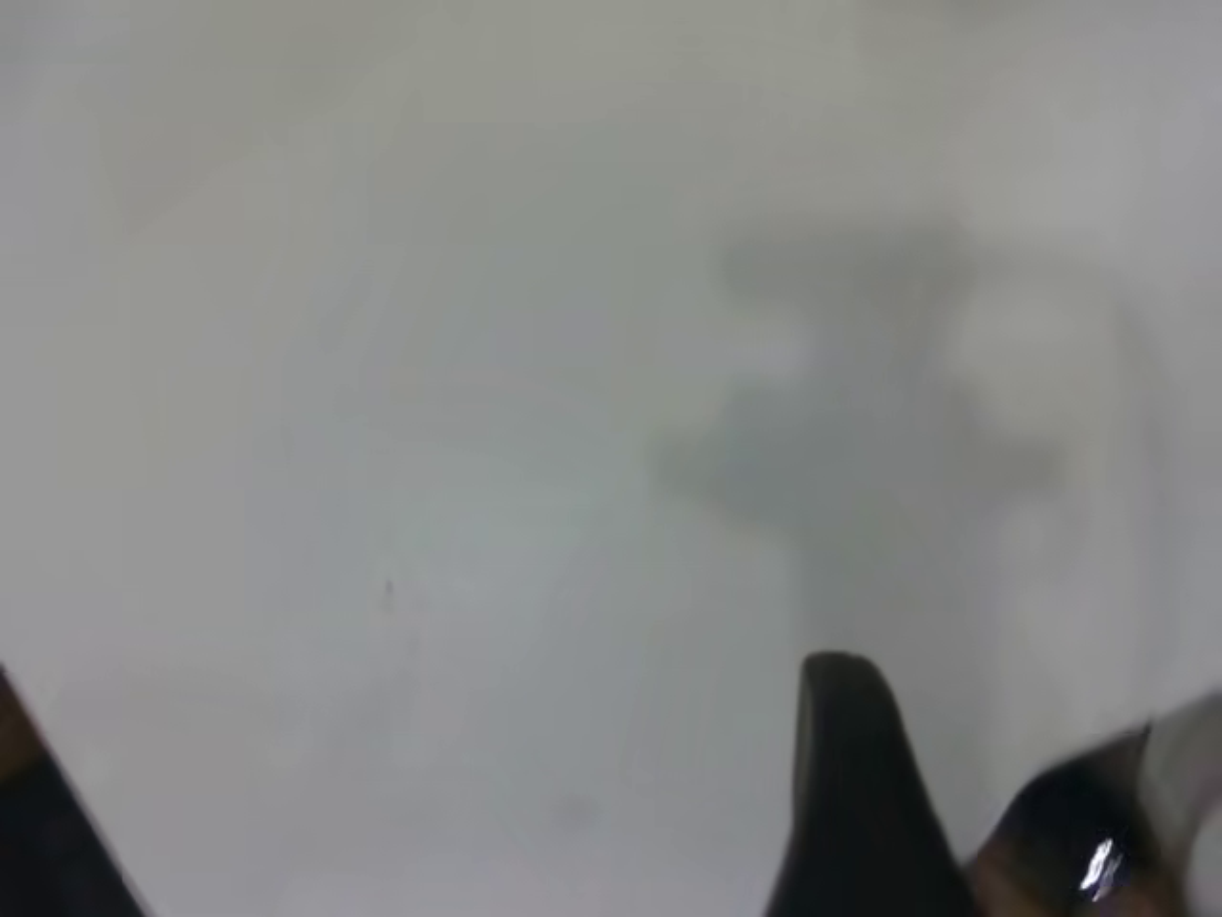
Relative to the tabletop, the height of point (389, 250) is 0.0 centimeters.
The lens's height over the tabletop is 51.4 centimeters.
